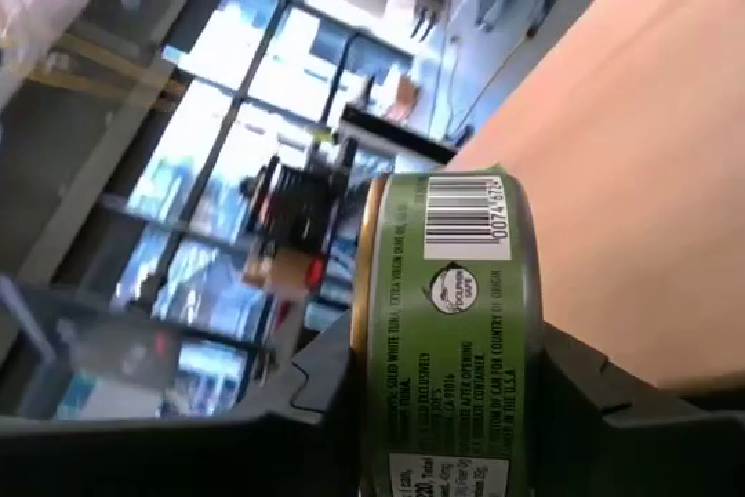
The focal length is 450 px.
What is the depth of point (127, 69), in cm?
326.8
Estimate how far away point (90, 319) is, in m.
0.93
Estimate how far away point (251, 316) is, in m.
3.24
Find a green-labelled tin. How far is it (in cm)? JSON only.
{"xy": [447, 332], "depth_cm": 8.0}
